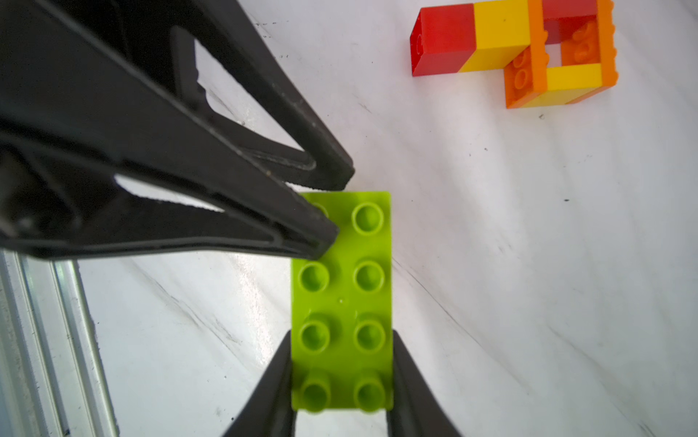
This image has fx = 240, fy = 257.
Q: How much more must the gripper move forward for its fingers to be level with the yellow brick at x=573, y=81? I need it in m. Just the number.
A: 0.132
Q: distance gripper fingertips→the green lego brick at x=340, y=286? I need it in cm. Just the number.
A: 3.5
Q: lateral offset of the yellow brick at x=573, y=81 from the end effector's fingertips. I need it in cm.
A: 16.5 right
